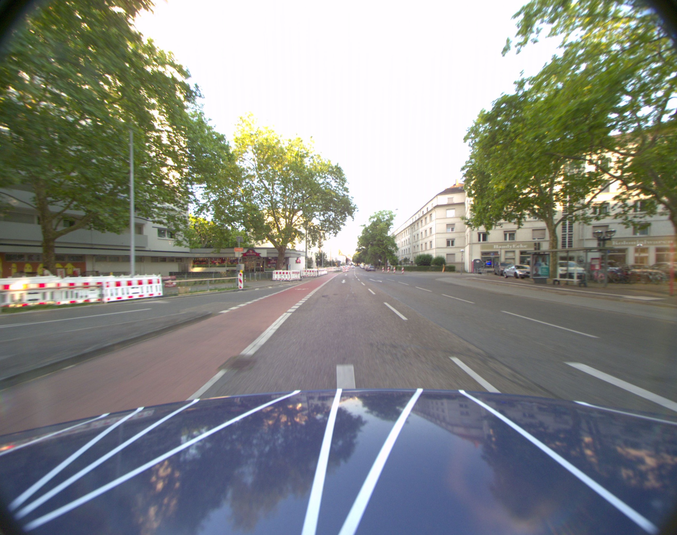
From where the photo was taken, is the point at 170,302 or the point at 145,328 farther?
the point at 170,302

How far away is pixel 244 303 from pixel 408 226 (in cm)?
7003

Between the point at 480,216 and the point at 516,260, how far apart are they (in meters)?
17.3

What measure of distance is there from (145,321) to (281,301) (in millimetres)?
5140

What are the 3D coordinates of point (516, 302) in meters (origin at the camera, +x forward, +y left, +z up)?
(10.82, -8.04, -1.47)

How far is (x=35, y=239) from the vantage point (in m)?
20.8

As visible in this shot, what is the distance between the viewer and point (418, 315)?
7475 millimetres

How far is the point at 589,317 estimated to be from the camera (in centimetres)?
783

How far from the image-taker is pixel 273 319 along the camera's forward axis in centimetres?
734

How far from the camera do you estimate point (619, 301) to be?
35.5 feet

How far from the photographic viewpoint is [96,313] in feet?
29.3

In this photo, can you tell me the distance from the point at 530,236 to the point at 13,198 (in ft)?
189

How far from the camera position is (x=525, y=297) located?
12746 millimetres

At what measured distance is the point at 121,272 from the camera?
26057mm

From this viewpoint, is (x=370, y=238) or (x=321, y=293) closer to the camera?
(x=321, y=293)

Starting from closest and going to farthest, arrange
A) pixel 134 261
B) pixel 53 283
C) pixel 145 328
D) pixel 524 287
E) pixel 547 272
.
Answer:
pixel 145 328 → pixel 53 283 → pixel 524 287 → pixel 547 272 → pixel 134 261

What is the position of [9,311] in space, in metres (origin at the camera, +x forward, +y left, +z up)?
(8.32, 11.55, -1.45)

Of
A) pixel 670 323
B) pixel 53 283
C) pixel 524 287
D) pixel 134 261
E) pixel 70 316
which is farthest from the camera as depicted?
pixel 134 261

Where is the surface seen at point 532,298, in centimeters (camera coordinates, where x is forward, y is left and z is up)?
(1223, -994, -148)

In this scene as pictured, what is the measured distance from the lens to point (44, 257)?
21552 millimetres

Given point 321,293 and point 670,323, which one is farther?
point 321,293

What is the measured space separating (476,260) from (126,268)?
46778 millimetres

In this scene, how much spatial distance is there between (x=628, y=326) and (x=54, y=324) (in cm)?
1687
